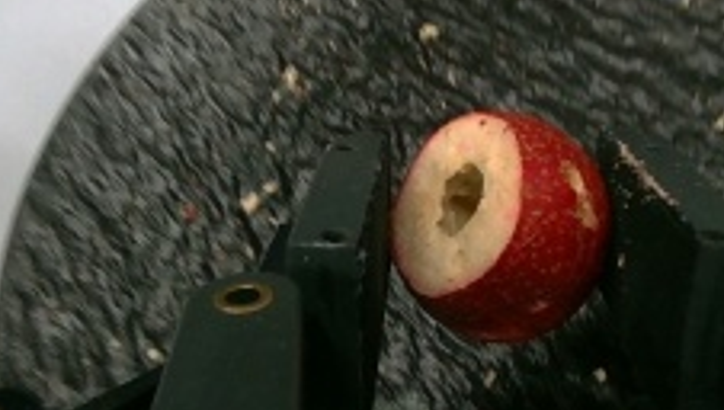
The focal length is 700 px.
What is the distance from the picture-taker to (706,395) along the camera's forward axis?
7.3 centimetres

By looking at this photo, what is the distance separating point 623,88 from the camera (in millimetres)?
140

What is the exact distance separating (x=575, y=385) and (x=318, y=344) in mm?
56

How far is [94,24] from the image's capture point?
0.858 ft

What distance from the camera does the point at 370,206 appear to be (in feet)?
0.274

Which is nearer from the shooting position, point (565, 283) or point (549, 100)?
point (565, 283)

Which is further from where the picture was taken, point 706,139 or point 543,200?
point 706,139

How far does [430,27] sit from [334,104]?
31mm

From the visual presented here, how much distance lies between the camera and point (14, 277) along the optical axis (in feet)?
0.562

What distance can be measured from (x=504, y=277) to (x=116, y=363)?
3.91 inches

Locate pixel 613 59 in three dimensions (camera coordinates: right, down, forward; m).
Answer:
(0.055, -0.032, 0.144)

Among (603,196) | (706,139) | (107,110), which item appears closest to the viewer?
(603,196)

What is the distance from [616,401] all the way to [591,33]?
0.267 feet

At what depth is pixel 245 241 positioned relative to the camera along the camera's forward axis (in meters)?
0.163

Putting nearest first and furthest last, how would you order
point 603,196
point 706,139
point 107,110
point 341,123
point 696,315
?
point 696,315, point 603,196, point 706,139, point 341,123, point 107,110

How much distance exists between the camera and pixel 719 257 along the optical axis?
68 millimetres

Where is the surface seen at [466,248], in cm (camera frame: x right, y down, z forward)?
(1.3, 0.5, 8.8)

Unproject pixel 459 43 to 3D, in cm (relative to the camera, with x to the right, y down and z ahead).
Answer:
(2.4, -3.9, 16.5)

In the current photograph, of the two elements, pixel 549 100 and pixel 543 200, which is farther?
pixel 549 100

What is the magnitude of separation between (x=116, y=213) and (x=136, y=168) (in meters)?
0.013

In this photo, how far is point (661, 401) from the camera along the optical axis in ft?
0.257

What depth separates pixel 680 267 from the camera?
0.236 ft

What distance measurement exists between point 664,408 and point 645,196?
0.024m
